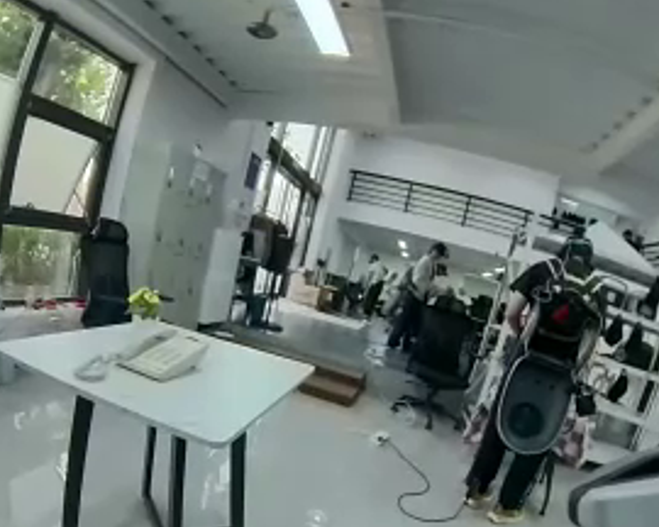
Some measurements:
The camera's distance to the telephone at <159, 354> comes out to 87 cm.
As for point <464, 459> and point <135, 128>, the farther away is point <135, 128>.
Given point <10, 257> and point <247, 503>, the farther one from the lens is point <10, 257>.
Seen from the camera, point <145, 274> lies at a depth of 288 cm.
In this image, the depth of point <230, 398> is roughly 79 cm.
Looking through the camera, point <120, 272> is about 259 cm away.
